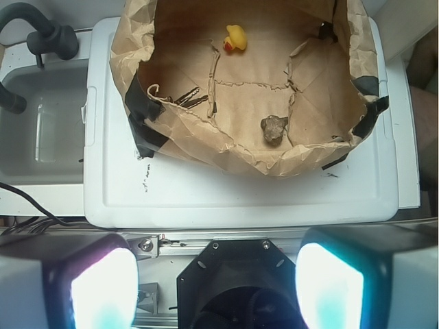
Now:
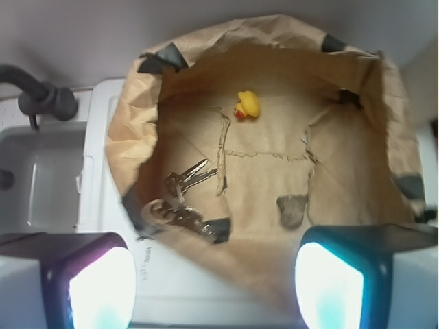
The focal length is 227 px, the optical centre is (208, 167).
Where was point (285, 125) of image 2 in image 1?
[270, 58]
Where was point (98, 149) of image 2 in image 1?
[100, 79]
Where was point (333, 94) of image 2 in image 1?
[314, 30]
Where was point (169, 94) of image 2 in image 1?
[164, 29]
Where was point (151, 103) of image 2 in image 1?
[148, 18]
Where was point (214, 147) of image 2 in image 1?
[205, 77]
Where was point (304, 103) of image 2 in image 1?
[288, 38]
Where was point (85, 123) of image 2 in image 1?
[87, 59]
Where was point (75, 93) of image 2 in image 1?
[77, 33]
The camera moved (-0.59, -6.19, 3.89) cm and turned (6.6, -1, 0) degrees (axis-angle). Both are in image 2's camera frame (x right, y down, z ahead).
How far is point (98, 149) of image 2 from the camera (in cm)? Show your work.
Match in image 1: (100, 79)
Lens distortion: small
Corrected for the turn = (100, 79) rotated by (-6.6, 1, 0) degrees = (109, 108)
Shift in y = 108 − 149 = -41 px
Pixels from centre = 108 − 167 = -59 px
Depth = (focal length × move down − pixels from centre × move ahead) ÷ shift = (227 × (-6.19) − (-59) × 3.89) ÷ (-41) = (-1405.13 − (-229.51)) ÷ (-41) = -1175.62 ÷ (-41) = 28.7 cm
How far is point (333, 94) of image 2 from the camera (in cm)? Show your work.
Match in image 1: (314, 30)
Lens distortion: too large to triangulate
Depth by eye ≈ 27.1 cm
